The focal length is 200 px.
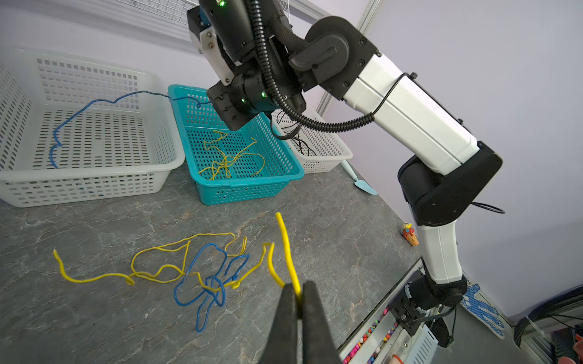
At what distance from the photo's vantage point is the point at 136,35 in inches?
19.71

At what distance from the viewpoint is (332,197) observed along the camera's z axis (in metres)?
0.681

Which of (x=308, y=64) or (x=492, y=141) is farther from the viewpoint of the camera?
(x=492, y=141)

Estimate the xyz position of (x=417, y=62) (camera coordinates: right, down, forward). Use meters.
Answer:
(0.439, -0.390, 0.735)

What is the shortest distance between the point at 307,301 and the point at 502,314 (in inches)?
36.75

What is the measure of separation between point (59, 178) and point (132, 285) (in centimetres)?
17.0

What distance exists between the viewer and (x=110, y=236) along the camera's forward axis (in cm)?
34.2

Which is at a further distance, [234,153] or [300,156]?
[234,153]

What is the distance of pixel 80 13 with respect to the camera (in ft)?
1.418

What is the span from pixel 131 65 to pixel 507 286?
1235mm

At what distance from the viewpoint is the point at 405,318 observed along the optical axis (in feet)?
1.539

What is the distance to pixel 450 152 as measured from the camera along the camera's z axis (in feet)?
0.862

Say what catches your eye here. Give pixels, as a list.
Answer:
- yellow cable (287,246)

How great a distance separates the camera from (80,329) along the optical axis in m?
0.262

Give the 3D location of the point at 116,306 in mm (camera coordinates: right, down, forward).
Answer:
(-253, 169, 290)

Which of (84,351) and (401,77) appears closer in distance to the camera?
(401,77)

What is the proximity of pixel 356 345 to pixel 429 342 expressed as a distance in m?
0.202

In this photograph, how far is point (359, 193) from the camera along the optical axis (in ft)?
2.522
